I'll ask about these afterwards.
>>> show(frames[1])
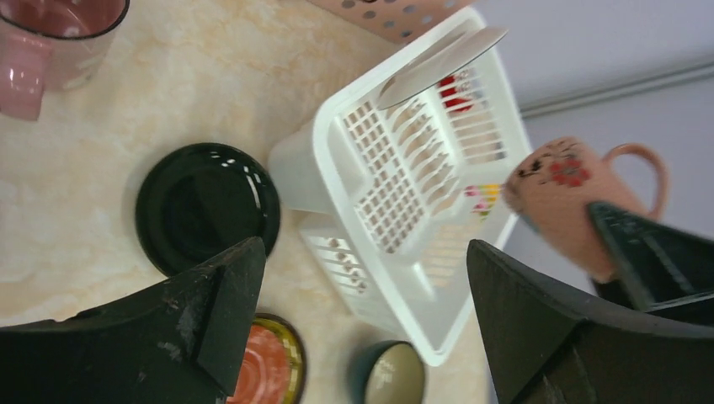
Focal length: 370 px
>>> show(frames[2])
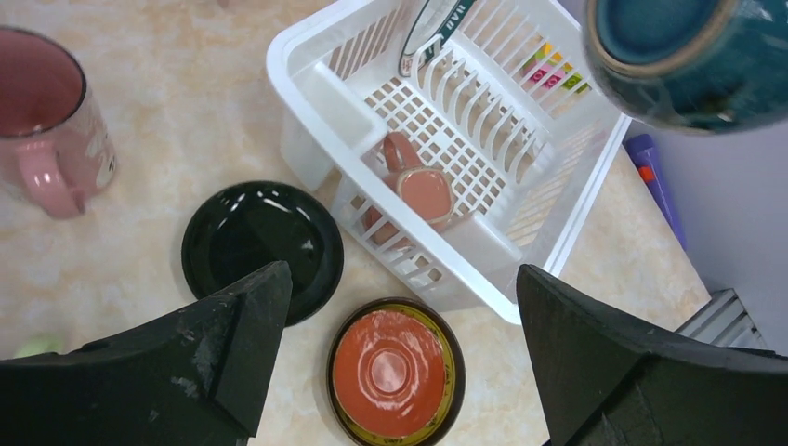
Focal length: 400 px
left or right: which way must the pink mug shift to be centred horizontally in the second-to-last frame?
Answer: right
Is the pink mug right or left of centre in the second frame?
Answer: left
